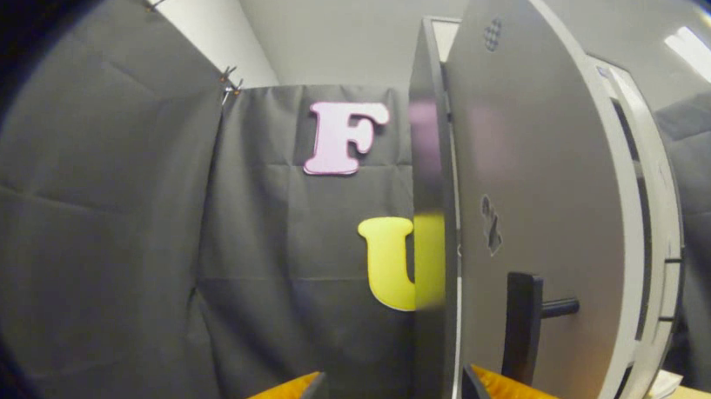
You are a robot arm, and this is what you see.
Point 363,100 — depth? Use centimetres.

Estimated at 108.2 cm.

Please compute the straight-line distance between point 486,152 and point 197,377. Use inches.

That's roughly 35.7 in.

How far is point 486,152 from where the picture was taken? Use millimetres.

275 mm or so.

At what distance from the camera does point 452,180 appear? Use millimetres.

About 363 mm from the camera.

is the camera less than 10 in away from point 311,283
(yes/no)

No.

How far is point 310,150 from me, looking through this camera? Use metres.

Somewhere near 0.968 m.

